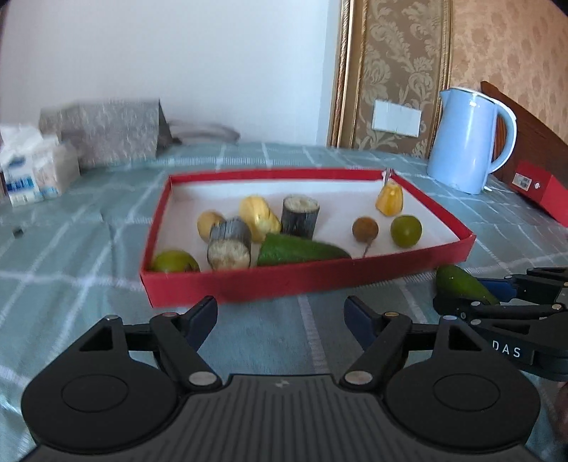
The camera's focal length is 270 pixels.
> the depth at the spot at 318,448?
3.8 cm.
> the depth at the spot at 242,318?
17.7 cm.
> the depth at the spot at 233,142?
59.5 cm.
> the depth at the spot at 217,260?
19.2 cm.
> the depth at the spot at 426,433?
3.7 cm.
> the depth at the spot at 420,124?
72.3 cm.
